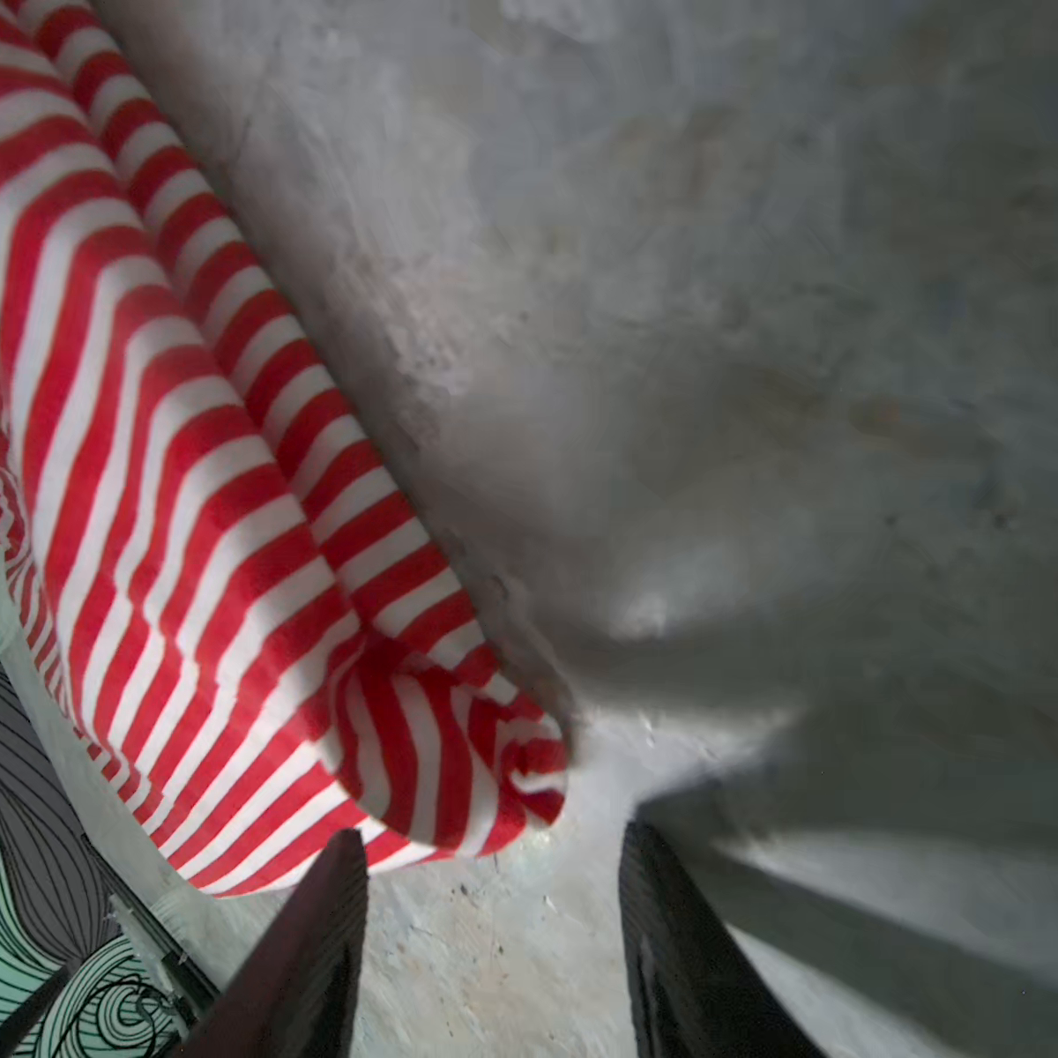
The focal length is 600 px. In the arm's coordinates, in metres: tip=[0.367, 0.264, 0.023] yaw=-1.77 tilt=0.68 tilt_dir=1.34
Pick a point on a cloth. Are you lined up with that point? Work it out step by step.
Cloth: pixel (171, 512)
Spot straight below the gripper: (484, 860)
Offset right in the picture ~ -0.050 m
Offset up in the picture ~ 0.048 m
Picture right, in the arm's axes = (cos(yaw), sin(yaw)) = (cos(-1.77), sin(-1.77)) = (-0.198, -0.980)
Picture up, in the arm's axes = (-sin(yaw), cos(yaw)) = (0.980, -0.198)
Move = offset right * picture right + offset up * picture up = -0.050 * (-0.198, -0.980) + 0.048 * (0.980, -0.198) = (0.057, 0.039) m
Goal = tip + move = (0.367, 0.264) + (0.057, 0.039) = (0.424, 0.303) m
Length of the move = sqrt(0.057**2 + 0.039**2) = 0.069 m
Lined up (within 0.02 m)? 0.069 >= 0.02, so no
